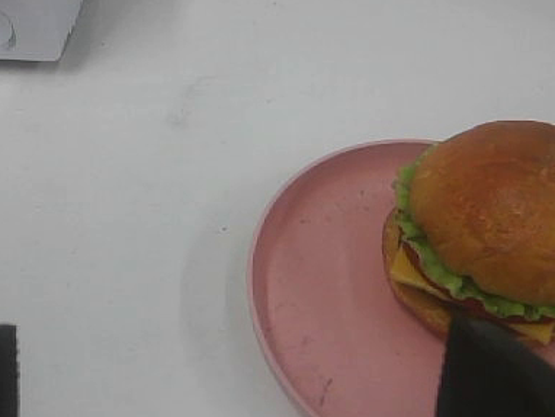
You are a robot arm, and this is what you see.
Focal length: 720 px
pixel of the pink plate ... <331, 317>
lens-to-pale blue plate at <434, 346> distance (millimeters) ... No pale blue plate in this image.
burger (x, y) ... <513, 221>
